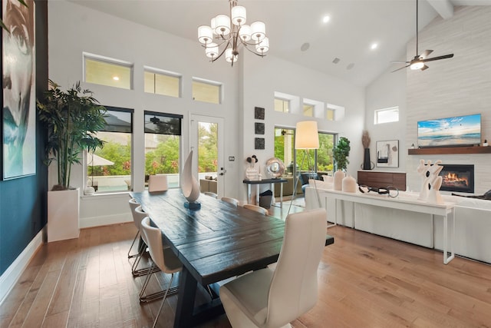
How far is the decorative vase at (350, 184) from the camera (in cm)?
377.7
